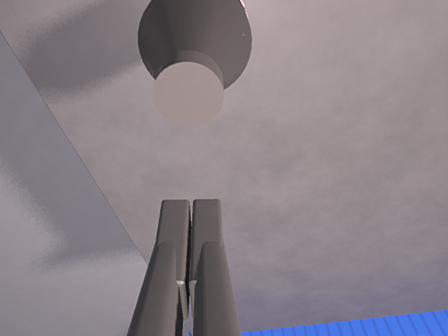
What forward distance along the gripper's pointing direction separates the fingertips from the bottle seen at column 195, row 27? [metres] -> 0.081
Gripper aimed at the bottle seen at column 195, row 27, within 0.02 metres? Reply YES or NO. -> NO
